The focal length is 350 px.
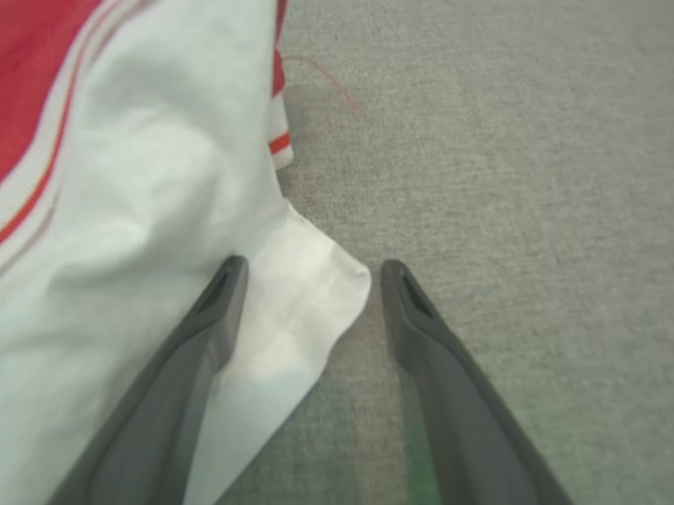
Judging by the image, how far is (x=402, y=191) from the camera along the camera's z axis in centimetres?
10.9

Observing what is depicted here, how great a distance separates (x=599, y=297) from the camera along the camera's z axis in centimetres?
9.7

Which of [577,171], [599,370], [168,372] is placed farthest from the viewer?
[577,171]

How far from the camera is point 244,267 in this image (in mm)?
94

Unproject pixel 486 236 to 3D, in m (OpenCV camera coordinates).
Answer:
(0.044, -0.005, 0.104)

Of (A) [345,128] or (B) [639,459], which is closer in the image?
(B) [639,459]

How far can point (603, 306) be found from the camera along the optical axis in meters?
0.096

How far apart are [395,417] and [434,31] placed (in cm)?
15.3

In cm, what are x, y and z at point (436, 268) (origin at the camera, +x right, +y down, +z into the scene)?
(2.8, 0.4, 9.9)

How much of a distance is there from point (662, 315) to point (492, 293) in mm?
48

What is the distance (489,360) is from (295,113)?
10.0 cm

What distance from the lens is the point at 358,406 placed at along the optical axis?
83 mm

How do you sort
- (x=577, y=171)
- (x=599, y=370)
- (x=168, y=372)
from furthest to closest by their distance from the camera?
(x=577, y=171) → (x=599, y=370) → (x=168, y=372)

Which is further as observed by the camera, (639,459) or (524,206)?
(524,206)

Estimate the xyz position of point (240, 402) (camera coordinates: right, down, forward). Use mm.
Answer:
(-23, 36, 82)

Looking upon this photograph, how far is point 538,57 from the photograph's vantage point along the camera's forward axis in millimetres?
142

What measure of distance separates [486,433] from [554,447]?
33 millimetres

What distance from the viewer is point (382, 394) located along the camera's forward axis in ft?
0.277

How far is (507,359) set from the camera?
0.089 m

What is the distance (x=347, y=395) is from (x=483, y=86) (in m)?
0.122

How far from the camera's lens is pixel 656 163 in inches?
4.71

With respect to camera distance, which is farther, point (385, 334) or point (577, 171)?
point (577, 171)

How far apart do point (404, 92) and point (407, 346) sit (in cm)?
9.6
